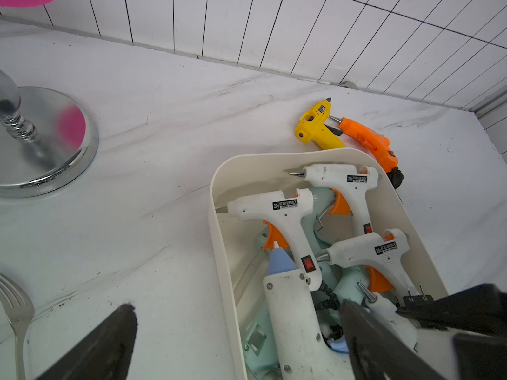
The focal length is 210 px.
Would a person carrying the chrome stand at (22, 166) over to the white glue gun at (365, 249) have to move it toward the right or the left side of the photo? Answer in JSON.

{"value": "right"}

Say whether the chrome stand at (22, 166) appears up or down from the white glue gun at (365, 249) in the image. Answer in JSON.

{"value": "up"}

